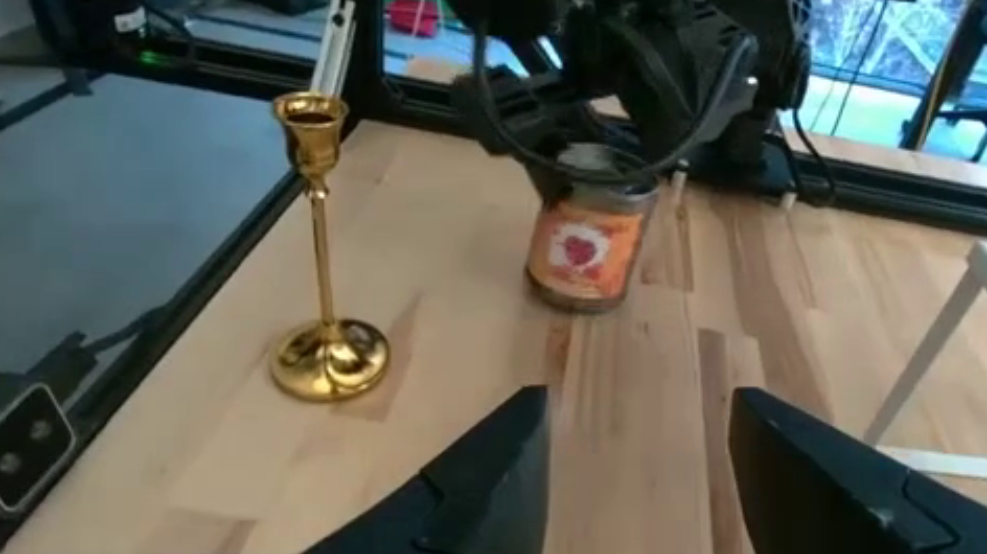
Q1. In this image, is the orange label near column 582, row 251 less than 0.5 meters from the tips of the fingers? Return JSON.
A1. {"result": true}

